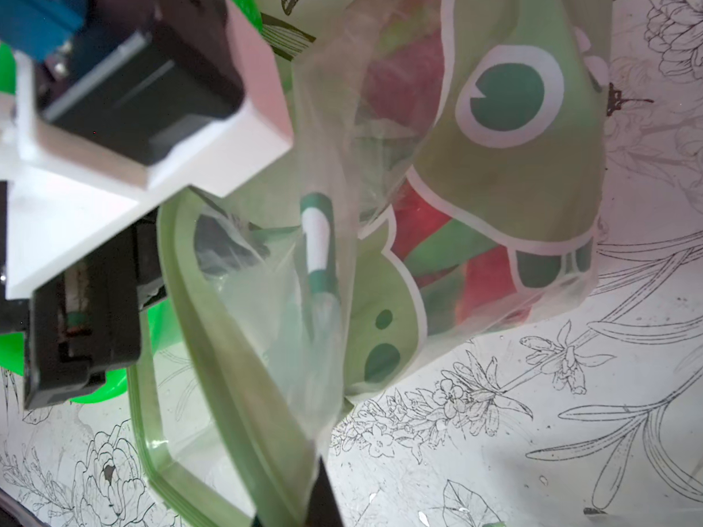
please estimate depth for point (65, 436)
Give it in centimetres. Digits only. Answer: 36.5
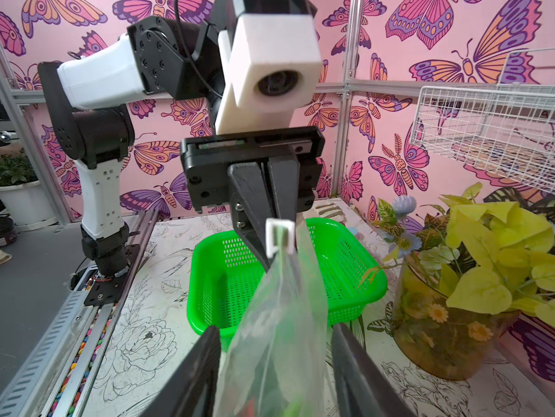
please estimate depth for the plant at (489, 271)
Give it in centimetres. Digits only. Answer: 25.2
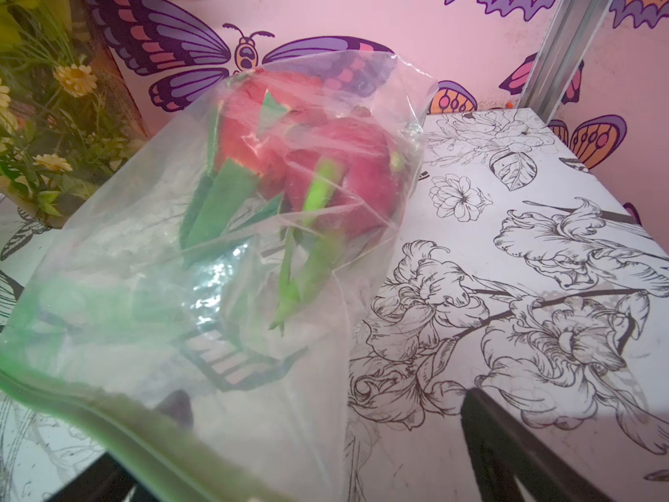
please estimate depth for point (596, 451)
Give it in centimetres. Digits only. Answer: 15.7
